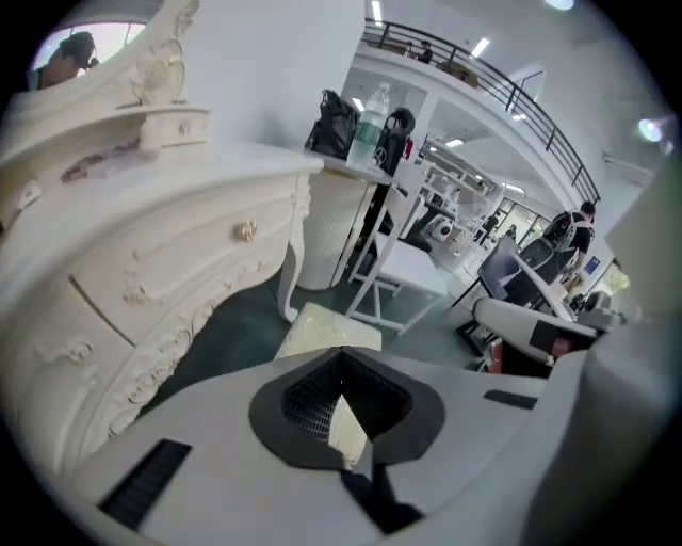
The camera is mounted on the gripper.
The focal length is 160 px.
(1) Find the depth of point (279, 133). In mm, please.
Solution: 670 mm
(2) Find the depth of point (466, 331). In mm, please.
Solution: 1062 mm
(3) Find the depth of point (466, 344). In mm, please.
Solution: 1042 mm
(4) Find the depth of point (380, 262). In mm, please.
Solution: 640 mm
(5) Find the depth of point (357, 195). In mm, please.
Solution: 627 mm
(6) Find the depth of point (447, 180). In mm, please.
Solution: 2526 mm
